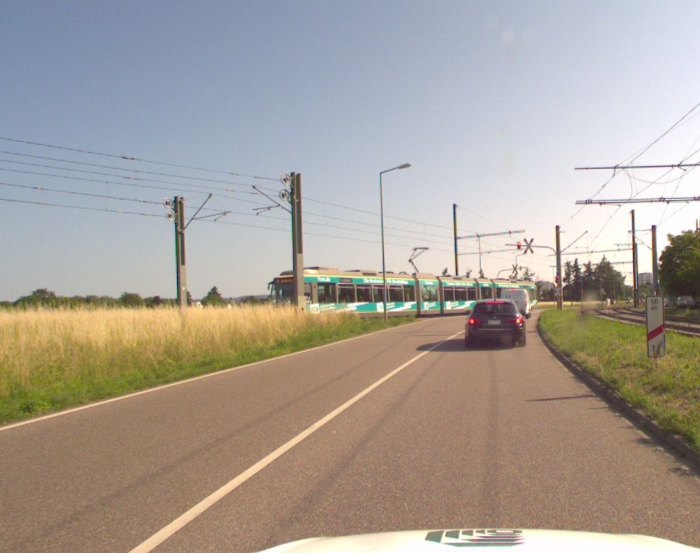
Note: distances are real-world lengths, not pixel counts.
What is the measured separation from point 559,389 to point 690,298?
193 ft

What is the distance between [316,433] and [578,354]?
7.84 meters

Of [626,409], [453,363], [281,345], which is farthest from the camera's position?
[281,345]

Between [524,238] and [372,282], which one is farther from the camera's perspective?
[524,238]

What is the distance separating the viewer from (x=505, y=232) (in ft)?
179

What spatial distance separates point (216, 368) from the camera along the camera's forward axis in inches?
551

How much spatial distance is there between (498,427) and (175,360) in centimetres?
1057

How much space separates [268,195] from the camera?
2832cm

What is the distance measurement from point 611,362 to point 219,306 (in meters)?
17.1

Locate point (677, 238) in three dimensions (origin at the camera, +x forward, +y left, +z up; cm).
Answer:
(7238, -4335, 516)

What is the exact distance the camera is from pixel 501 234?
54687 mm

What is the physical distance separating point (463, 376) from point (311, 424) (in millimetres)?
4576

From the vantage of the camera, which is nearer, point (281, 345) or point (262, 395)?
point (262, 395)

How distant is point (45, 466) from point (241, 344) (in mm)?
12541

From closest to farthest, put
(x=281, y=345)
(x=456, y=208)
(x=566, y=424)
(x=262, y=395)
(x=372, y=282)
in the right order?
1. (x=566, y=424)
2. (x=262, y=395)
3. (x=281, y=345)
4. (x=372, y=282)
5. (x=456, y=208)

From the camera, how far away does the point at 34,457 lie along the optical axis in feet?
21.6

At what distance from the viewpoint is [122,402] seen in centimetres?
998

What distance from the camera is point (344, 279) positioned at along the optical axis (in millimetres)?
38904

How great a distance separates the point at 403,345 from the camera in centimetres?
1898

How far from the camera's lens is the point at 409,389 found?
9.78 m

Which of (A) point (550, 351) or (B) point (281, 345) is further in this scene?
(B) point (281, 345)

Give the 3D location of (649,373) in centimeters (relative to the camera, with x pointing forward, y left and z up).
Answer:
(840, -460, -147)

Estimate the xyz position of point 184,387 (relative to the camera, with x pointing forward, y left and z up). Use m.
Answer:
(11.31, 2.82, -1.98)
